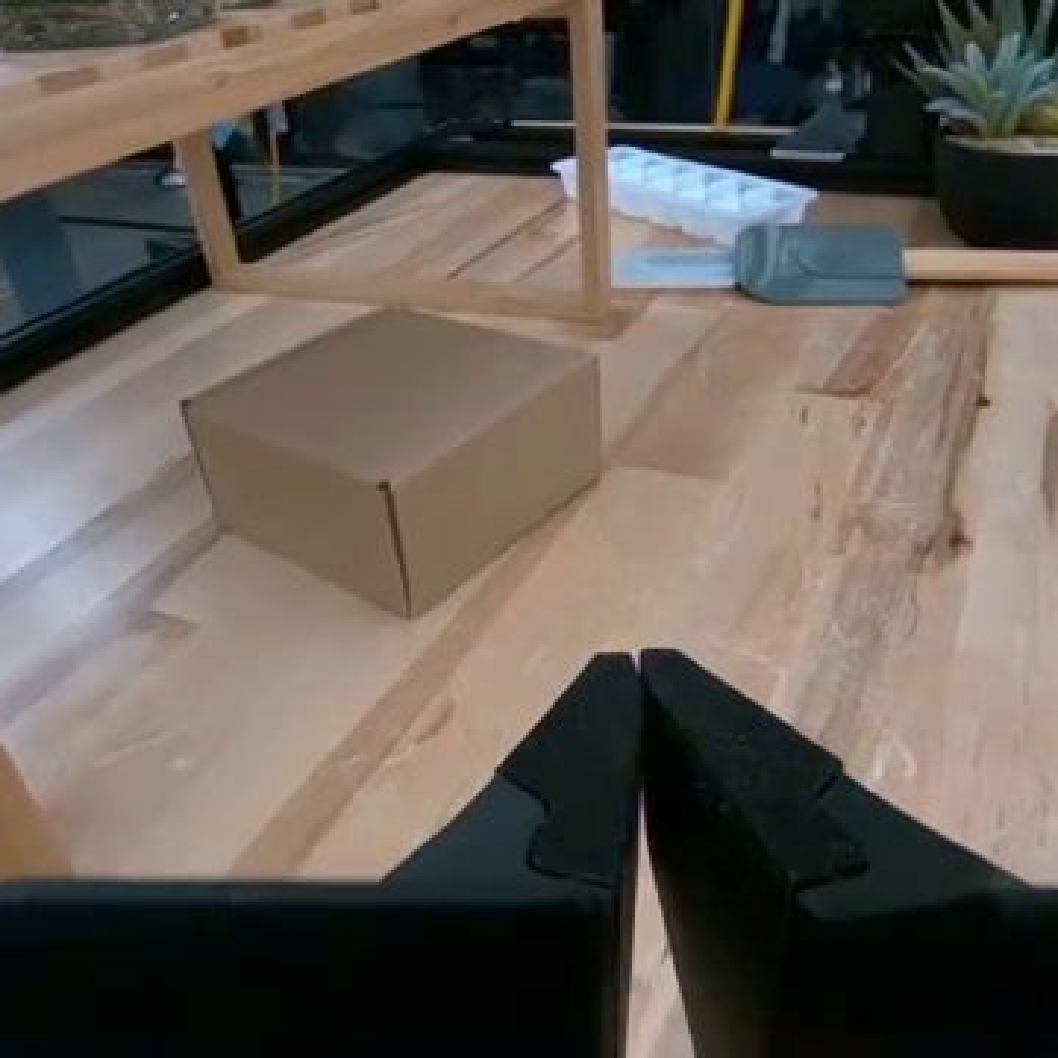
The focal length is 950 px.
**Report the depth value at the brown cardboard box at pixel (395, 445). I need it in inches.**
about 12.1 inches

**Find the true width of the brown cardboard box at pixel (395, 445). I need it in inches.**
about 5.7 inches

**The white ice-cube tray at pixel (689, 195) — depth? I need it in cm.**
about 62.7 centimetres

